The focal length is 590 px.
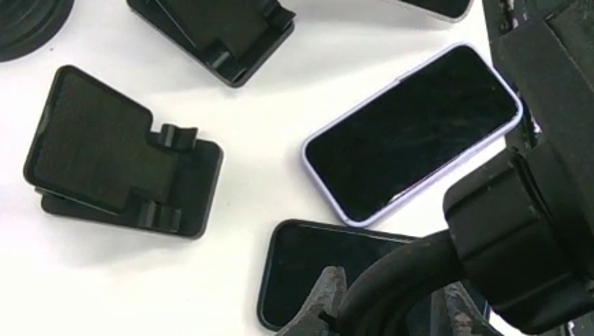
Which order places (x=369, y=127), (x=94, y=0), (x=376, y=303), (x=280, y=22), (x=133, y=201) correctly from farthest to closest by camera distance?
(x=94, y=0), (x=280, y=22), (x=369, y=127), (x=133, y=201), (x=376, y=303)

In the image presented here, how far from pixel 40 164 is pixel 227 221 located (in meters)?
0.128

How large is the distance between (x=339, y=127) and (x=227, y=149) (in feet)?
0.269

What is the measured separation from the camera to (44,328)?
0.421m

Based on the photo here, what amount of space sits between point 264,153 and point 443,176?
0.128 m

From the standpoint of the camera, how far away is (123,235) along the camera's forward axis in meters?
0.431

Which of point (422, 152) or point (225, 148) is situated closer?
point (422, 152)

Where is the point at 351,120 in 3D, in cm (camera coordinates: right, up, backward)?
(3.9, 3.3, -42.0)

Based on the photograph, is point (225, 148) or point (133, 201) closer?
point (133, 201)

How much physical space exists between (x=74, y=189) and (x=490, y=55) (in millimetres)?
291

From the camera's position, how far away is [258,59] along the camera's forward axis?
0.445 m

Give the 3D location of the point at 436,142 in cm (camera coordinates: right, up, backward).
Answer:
(9.7, 1.8, -40.5)

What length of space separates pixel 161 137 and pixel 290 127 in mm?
87

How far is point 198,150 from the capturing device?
1.394 ft

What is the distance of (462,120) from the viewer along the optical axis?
40.6 cm

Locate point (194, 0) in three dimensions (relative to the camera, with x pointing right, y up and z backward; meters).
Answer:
(-0.062, 0.104, -0.395)

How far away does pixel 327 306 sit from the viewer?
114 millimetres

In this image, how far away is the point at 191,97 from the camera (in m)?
0.454

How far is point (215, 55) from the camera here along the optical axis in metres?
0.438

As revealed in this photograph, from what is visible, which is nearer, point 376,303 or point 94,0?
point 376,303

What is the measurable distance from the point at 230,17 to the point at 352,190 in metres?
0.144

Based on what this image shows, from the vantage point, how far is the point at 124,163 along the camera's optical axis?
37.7 cm

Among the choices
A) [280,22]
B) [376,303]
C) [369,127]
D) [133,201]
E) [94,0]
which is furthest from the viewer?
[94,0]
